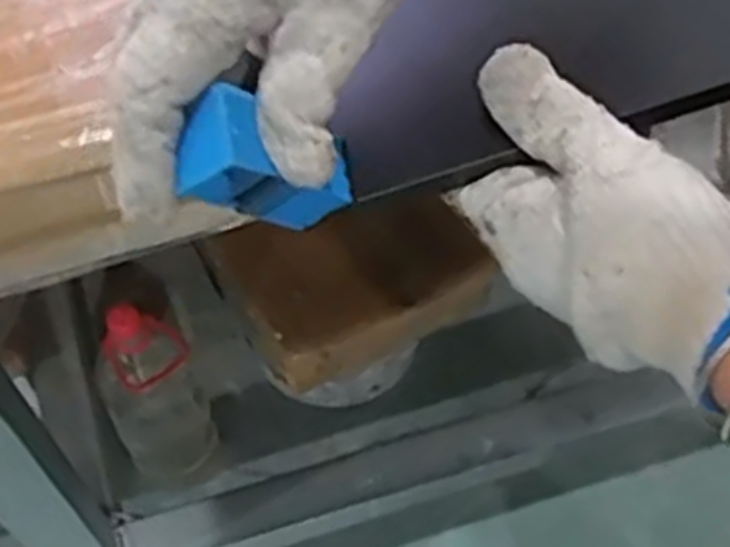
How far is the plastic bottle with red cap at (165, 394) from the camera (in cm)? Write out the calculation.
Endpoints: (120, 303), (183, 480)
Real size ~ 18.8 cm
Apparent size = sqrt((183 - 120)**2 + (480 - 303)**2) = 188 px
Focal length ~ 1000 px
Depth = focal length * real size / apparent size = 1000 * 18.8 / 188 = 100.0 cm
